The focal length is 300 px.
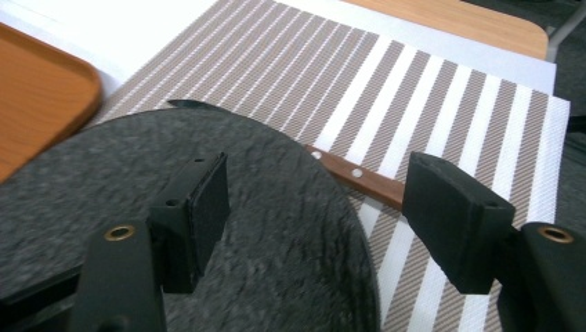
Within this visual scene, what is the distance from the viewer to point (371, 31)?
0.838ft

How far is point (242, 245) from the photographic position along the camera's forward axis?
6.20 inches

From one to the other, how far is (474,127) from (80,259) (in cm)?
25.5

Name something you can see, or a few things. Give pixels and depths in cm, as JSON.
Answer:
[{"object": "knife", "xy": [360, 179], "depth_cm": 18.1}]

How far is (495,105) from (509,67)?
49 mm

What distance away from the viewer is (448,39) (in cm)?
25.2

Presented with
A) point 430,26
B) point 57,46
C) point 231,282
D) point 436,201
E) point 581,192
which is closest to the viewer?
point 436,201

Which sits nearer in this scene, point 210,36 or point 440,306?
point 440,306

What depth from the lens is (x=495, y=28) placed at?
29.2 cm

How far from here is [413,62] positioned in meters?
0.236

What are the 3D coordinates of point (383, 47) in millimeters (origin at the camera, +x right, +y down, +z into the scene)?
(75, -98, 245)

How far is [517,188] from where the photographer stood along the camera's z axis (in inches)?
7.43

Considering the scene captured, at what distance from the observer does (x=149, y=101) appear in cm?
21.6

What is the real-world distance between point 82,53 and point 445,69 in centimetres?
29.0

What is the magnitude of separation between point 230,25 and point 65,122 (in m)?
0.147

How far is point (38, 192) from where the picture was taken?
0.529 ft

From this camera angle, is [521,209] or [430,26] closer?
[521,209]

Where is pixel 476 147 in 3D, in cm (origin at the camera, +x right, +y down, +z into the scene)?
(12.5, -1.3, 20.3)
